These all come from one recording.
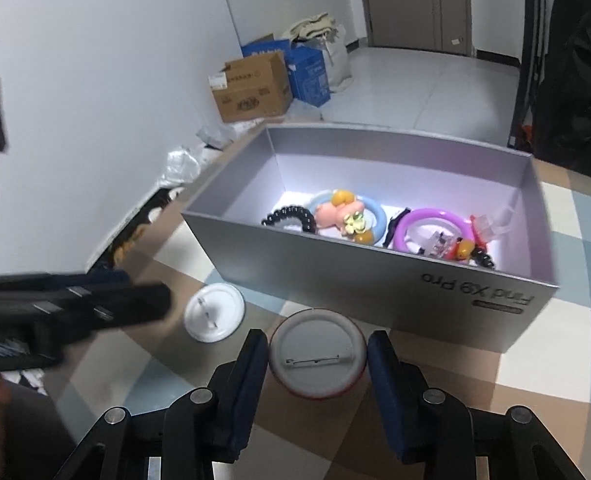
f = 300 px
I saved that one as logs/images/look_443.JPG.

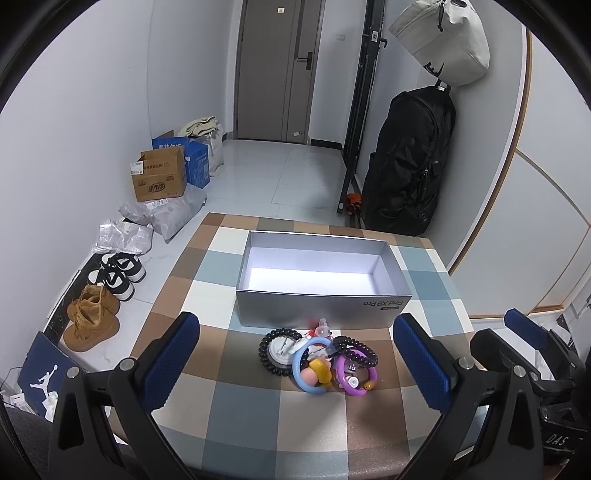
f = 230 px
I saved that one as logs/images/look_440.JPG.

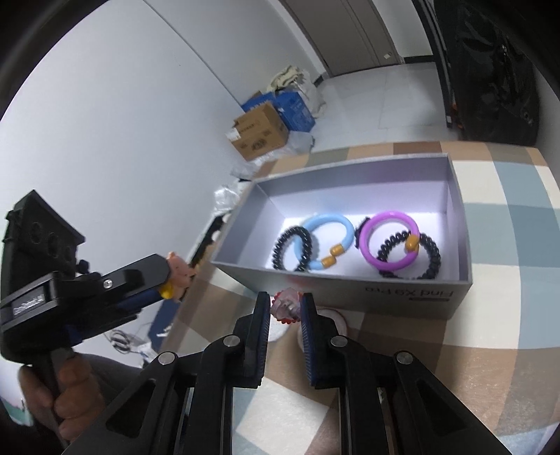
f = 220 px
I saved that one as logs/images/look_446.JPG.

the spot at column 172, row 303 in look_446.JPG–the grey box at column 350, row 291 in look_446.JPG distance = 928 millimeters
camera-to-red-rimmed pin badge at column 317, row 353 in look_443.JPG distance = 117 millimeters
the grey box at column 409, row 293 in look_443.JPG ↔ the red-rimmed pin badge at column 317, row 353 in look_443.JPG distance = 47 millimeters
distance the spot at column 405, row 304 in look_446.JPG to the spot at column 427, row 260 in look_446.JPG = 55 millimeters
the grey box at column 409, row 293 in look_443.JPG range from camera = 120 millimeters
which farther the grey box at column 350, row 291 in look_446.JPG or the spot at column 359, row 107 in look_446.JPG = the spot at column 359, row 107 in look_446.JPG
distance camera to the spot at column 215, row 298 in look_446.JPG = 240 millimeters
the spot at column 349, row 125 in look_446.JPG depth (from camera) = 1112 millimeters
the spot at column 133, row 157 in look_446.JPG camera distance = 727 millimeters
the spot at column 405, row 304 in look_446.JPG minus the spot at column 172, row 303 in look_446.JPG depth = -724 millimeters
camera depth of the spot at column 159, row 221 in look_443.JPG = 266 millimeters
